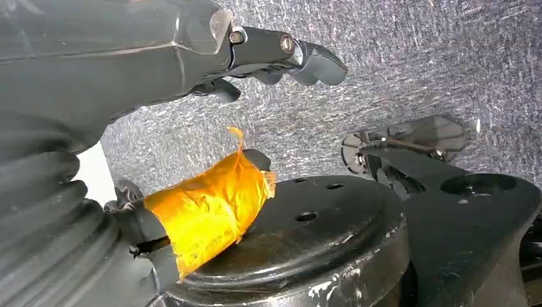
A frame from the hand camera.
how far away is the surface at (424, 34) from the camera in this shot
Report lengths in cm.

53.4 cm or so.

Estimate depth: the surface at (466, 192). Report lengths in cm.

22.5 cm, roughly.

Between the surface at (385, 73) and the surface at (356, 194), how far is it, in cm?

Just about 53.7 cm.

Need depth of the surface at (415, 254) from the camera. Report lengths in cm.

Estimated at 14.1 cm.

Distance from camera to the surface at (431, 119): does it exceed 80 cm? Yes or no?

No

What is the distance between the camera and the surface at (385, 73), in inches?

About 23.0 in from the camera.

